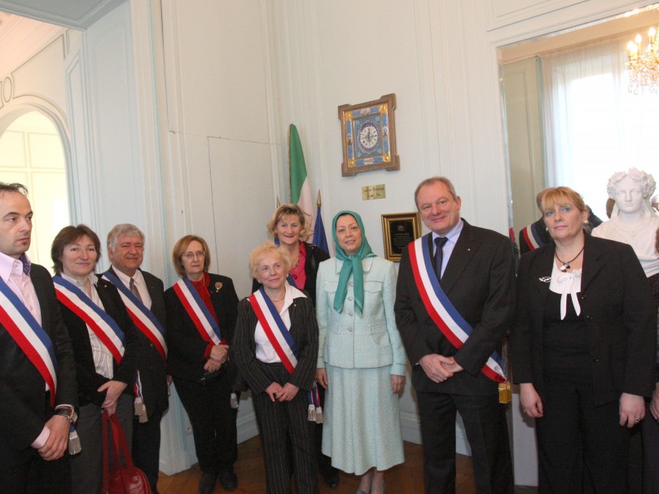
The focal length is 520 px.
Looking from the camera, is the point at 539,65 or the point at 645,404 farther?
the point at 539,65

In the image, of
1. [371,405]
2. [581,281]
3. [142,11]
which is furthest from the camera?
[142,11]

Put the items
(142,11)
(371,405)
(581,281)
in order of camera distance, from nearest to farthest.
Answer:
(581,281)
(371,405)
(142,11)

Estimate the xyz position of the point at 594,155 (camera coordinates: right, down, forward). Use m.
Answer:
(1.24, -0.43, 2.50)

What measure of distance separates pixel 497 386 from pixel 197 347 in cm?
144

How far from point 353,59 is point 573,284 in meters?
2.13

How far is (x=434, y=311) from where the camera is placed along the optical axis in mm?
2069

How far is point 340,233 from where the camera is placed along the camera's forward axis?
7.89ft

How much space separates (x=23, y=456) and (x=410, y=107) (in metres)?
2.60

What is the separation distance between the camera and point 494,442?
204cm

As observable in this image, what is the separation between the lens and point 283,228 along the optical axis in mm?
2720

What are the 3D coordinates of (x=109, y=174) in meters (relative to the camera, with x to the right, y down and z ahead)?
(-1.39, -0.46, 3.20)

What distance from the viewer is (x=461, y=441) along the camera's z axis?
3033 mm

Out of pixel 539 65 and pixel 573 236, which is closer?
pixel 573 236

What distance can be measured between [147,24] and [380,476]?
2773mm

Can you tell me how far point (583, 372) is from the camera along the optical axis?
1.88m

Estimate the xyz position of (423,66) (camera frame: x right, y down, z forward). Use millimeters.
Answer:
(549, -1057, 3050)

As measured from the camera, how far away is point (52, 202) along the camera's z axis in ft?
21.7

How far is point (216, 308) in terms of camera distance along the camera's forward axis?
2.70 meters

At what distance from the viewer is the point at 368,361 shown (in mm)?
2321

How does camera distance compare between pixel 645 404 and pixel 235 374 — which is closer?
pixel 645 404

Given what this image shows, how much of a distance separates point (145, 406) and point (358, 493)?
1089 millimetres

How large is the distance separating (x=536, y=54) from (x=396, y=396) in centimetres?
187
